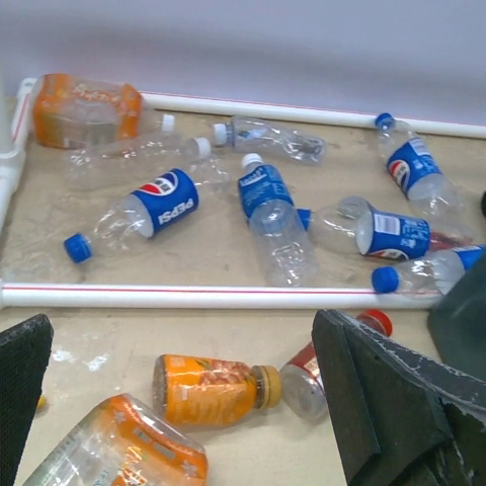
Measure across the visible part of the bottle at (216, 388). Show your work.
Physical span: about 5.9 cm
Endpoints: (213, 426), (219, 360)
Span in the image = sqrt((219 - 213)^2 + (426 - 360)^2) = 66 px
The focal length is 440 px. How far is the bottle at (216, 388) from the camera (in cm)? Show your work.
Depth = focal length * physical span / span in the image = 440 * 5.9 / 66 = 39.3 cm
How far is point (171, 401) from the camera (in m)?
0.374
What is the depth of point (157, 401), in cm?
40.5
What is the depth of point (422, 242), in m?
0.555
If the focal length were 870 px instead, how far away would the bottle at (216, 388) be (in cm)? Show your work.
Depth = focal length * physical span / span in the image = 870 * 5.9 / 66 = 77.8 cm
